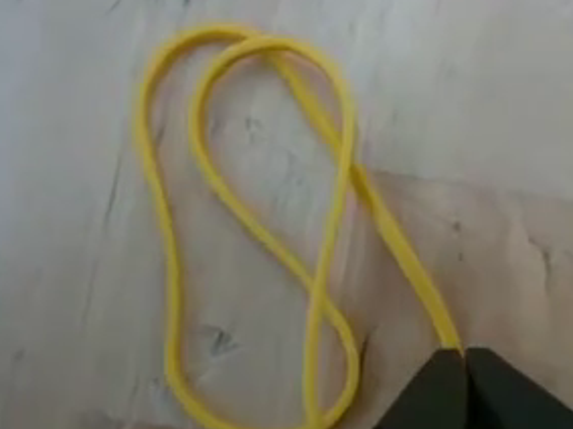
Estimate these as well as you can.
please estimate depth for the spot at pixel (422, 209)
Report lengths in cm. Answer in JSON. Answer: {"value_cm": 10.3}
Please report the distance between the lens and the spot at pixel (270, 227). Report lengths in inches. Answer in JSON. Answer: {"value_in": 4.2}
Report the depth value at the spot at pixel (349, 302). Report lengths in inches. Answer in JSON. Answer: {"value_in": 4.1}
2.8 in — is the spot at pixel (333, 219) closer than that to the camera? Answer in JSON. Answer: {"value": false}
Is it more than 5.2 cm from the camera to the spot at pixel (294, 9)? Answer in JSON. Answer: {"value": true}
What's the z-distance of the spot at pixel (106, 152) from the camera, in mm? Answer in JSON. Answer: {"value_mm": 113}
